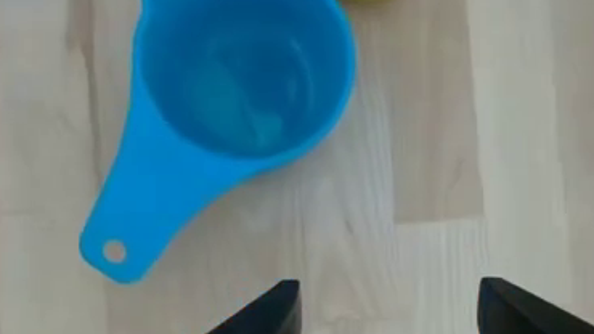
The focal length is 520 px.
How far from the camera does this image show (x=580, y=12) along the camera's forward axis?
0.28m

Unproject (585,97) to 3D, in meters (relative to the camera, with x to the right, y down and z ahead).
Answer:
(0.156, -0.038, 0.271)

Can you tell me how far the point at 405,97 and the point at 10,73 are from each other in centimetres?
18.8

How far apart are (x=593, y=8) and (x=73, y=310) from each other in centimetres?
30.8

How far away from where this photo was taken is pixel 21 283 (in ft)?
0.80

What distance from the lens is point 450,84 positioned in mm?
268

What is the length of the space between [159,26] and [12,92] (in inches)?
3.52

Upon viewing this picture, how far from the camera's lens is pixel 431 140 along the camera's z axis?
0.26m

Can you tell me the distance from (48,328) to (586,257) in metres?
0.27

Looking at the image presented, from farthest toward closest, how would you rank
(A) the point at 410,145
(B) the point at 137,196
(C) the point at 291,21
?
(A) the point at 410,145 > (C) the point at 291,21 > (B) the point at 137,196

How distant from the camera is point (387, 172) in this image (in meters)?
0.26

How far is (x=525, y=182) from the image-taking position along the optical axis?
0.864 feet

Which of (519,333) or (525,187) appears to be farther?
(525,187)

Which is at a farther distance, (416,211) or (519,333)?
(416,211)

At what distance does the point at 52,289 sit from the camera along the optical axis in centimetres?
24.3

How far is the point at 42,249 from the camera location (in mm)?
245

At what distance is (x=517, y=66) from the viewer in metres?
0.27

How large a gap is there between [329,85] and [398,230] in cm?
8.2

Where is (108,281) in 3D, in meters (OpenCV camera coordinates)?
(-0.087, 0.054, 0.245)

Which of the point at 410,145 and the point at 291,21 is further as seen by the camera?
the point at 410,145

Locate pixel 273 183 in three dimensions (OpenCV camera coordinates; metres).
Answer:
(-0.011, 0.009, 0.256)

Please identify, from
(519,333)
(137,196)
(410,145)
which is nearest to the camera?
(519,333)

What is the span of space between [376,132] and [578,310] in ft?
0.47
